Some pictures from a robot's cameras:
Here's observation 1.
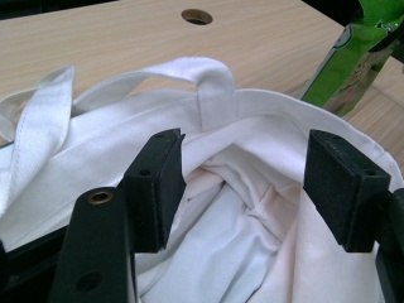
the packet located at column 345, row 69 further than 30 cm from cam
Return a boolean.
False
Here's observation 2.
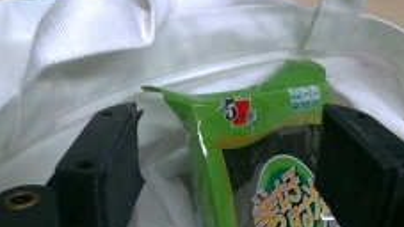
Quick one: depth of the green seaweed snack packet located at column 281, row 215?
17.4 cm
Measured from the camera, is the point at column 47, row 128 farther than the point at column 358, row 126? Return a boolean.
True
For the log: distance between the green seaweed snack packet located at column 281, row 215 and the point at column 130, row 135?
10.1 cm
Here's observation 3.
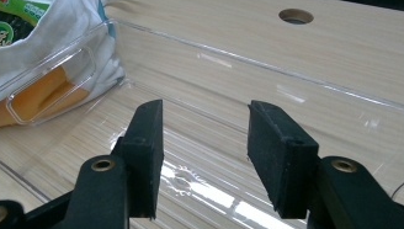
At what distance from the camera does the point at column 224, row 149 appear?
24.1 cm
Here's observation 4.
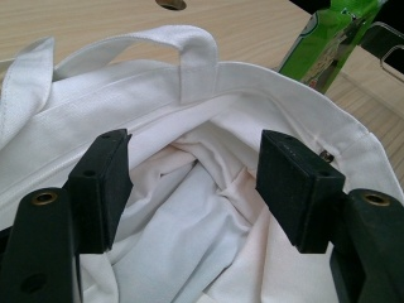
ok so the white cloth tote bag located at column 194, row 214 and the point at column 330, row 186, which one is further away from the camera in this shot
The white cloth tote bag located at column 194, row 214
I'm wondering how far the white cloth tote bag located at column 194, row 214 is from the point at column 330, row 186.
13.6 cm
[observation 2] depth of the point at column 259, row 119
17.2 cm
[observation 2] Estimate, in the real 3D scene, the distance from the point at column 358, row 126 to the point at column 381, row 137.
0.7 cm
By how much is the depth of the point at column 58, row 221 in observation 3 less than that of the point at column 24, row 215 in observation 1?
7.4 cm
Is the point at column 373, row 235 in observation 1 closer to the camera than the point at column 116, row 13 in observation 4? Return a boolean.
True
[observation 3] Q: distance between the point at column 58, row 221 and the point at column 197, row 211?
14.9 cm
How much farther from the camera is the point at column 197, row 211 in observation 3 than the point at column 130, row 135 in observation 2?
10.3 cm
